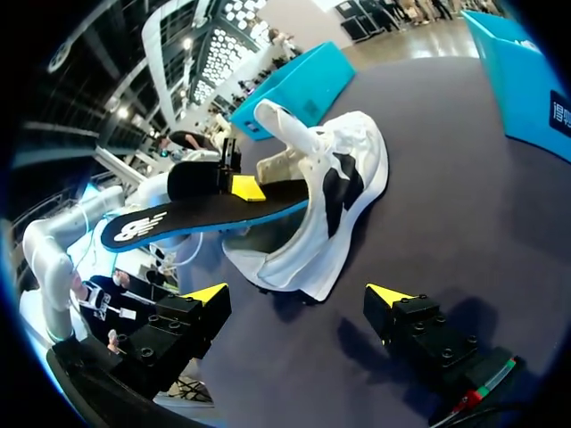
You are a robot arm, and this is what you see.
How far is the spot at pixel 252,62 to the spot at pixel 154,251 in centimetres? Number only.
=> 663.5
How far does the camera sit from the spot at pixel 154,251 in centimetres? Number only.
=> 278.0
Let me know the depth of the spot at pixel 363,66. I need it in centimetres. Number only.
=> 44.3
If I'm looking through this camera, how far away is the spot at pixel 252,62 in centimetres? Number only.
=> 483.0
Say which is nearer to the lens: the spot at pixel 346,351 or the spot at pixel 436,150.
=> spot at pixel 346,351
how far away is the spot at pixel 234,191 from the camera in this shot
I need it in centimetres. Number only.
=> 19.5
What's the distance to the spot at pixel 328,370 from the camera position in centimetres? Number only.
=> 15.8
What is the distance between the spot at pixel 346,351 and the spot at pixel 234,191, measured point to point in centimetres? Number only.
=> 21.4
